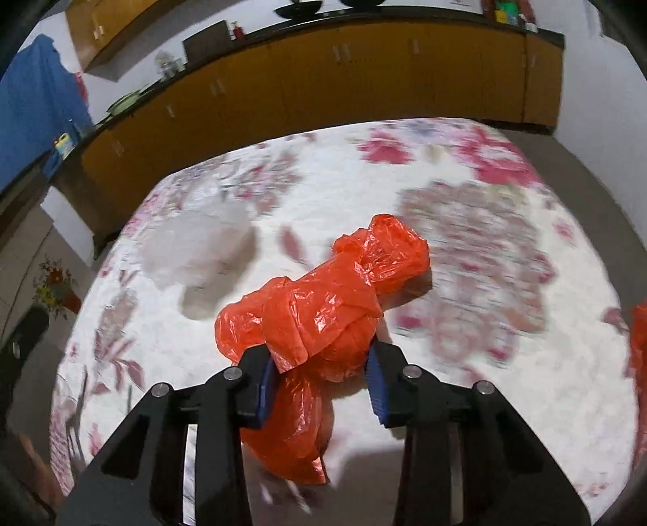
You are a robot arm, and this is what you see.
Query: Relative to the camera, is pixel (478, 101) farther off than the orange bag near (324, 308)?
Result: yep
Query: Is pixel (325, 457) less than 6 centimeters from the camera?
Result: nope
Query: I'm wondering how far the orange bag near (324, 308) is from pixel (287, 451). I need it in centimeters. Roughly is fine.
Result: around 6 centimeters
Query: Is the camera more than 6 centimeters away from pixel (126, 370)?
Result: yep
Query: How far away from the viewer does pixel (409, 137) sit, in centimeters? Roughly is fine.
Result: around 24 centimeters
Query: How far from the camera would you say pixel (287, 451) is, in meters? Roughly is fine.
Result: around 0.08 meters
